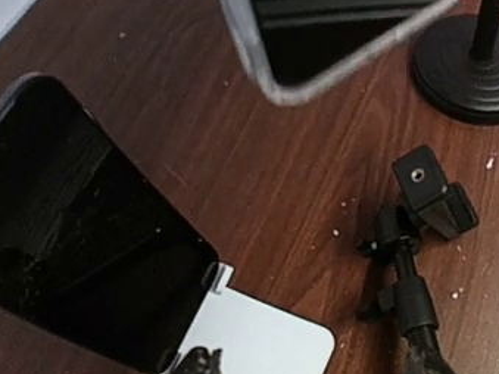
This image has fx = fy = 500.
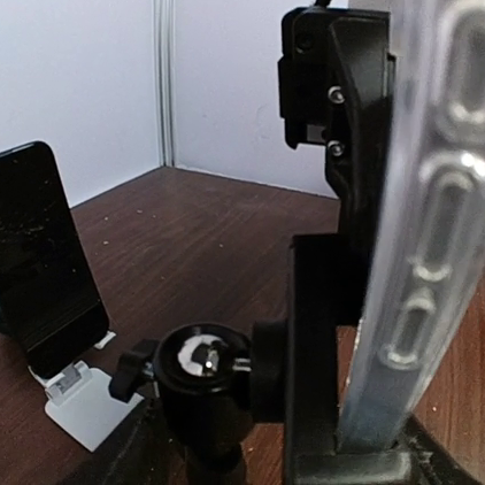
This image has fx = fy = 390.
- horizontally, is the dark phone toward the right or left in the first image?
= left
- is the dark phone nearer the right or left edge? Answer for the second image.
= left
